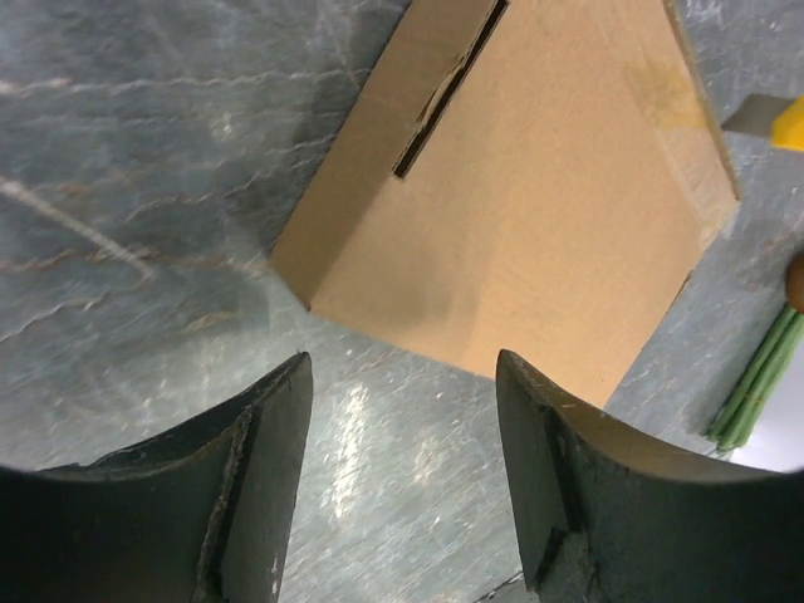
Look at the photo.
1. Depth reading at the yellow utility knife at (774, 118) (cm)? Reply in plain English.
Its depth is about 20.3 centimetres.
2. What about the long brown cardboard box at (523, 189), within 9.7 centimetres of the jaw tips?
yep
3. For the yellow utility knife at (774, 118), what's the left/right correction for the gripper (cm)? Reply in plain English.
About 15.5 centimetres to the right.
